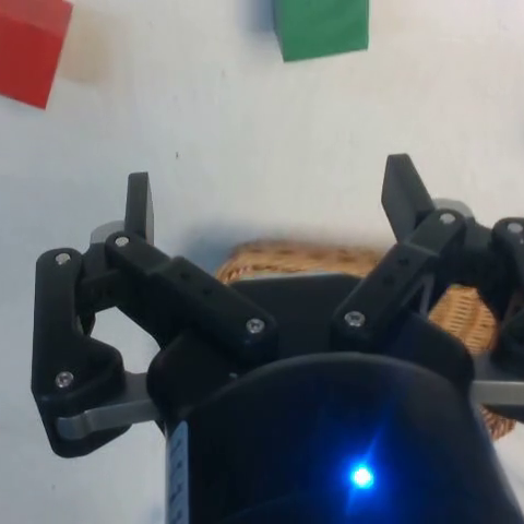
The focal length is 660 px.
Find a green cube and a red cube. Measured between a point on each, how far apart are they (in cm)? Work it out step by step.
Green cube: pixel (313, 27), depth ≈ 37.1 cm
Red cube: pixel (18, 35), depth ≈ 37.6 cm
Difference across the image ≈ 16.5 cm
Depth difference = 37.6 - 37.1 = 0.5 cm
Distance = √(difference across the image² + depth difference²) = √(16.5² + 0.5²) = 16.5 cm
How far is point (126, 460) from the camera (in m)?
0.73
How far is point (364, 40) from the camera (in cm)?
37.5
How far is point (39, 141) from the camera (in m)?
0.48
